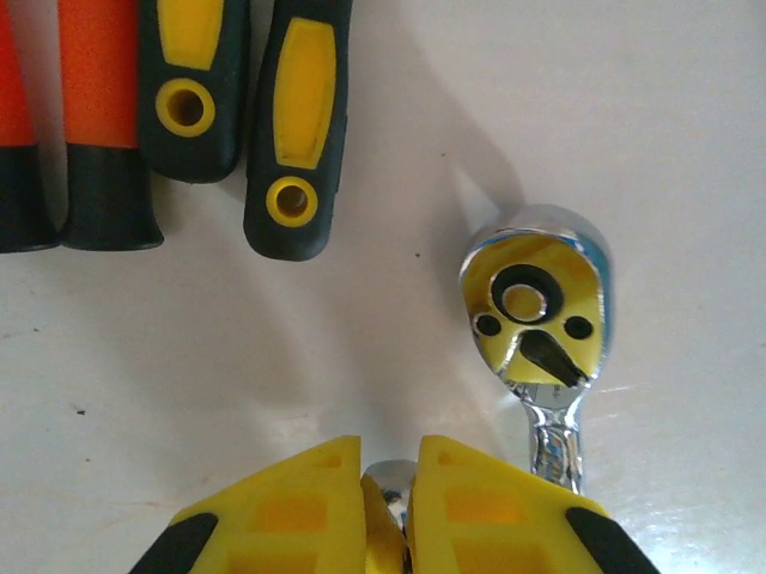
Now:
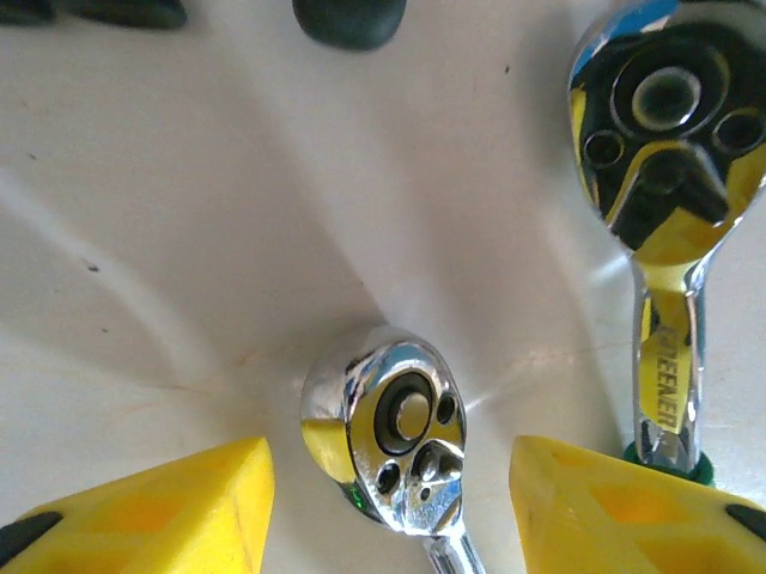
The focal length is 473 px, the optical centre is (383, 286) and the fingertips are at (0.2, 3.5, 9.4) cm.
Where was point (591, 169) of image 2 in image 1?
[482, 336]
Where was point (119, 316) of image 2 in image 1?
[100, 448]
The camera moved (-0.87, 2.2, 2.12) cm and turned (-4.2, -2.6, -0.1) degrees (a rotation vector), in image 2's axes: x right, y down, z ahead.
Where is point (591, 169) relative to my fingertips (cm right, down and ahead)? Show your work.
In image 1: (482, 336)
Lens distortion: small
Without the rotation = (482, 336) rotated by (4.2, 2.6, 0.1) degrees = (504, 302)
Parallax in y = 302 − 169 = 133 px
Pixels from centre = 302 − 286 = 16 px
Depth = (focal length × move down − pixels from centre × move ahead) / parallax = (473 × 2.2 − 16 × 2.12) / 133 = (1040.6 − 33.92) / 133 = 1006.68 / 133 = 7.6 cm
Right of the camera = (x − centre x) × depth / focal length = (591 − 383) × 7.6 / 473 = 3.3 cm
Down from the camera = (y − centre y) × depth / focal length = (169 − 286) × 7.6 / 473 = -1.9 cm
From the fingertips = (right, down, depth) − fingertips = (3.3, -1.9, 7.6) − (0.2, 3.5, 9.4) = (3.1, -5.4, -1.8) cm
Between the fingers? no
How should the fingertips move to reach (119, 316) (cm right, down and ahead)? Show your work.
In image 1: (100, 448)
Lens distortion: small
Without the rotation = (100, 448) rotated by (4.2, 2.6, 0.1) degrees = (134, 406)
Parallax in y = 406 − 316 = 90 px
Pixels from centre = 406 − 286 = 120 px
Depth = (focal length × move down − pixels from centre × move ahead) / parallax = (473 × 2.2 − 120 × 2.12) / 90 = (1040.6 − 254.4) / 90 = 786.2 / 90 = 8.7 cm
Right of the camera = (x − centre x) × depth / focal length = (119 − 383) × 8.7 / 473 = -4.9 cm
Down from the camera = (y − centre y) × depth / focal length = (316 − 286) × 8.7 / 473 = 0.6 cm
From the fingertips = (right, down, depth) − fingertips = (-4.9, 0.6, 8.7) − (0.2, 3.5, 9.4) = (-5.1, -2.9, -0.7) cm
Between the fingers? no
